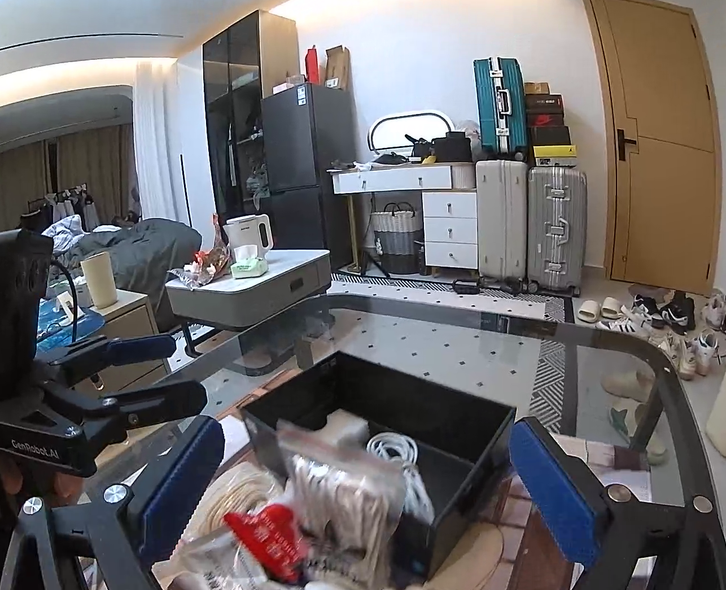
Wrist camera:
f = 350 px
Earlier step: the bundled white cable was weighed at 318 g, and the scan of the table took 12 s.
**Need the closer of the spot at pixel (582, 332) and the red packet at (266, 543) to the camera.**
Closer: the red packet at (266, 543)

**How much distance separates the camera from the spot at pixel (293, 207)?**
The camera is 2.55 metres from the spot at pixel (293, 207).

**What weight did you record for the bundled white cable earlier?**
I recorded the bundled white cable at 318 g.

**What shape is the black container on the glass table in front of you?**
It is a rectangular open-topped box.

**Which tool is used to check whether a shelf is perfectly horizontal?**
A spirit level

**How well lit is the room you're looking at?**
Well lit, with warm lights near the ceiling

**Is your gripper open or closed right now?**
Wide open

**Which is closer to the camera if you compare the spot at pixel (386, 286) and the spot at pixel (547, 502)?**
The spot at pixel (547, 502) sits closer.

